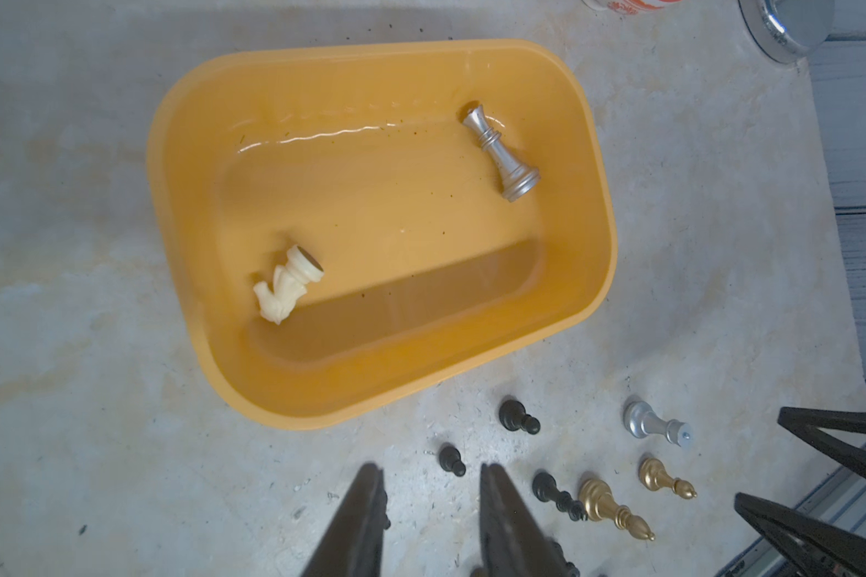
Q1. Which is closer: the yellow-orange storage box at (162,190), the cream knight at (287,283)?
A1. the yellow-orange storage box

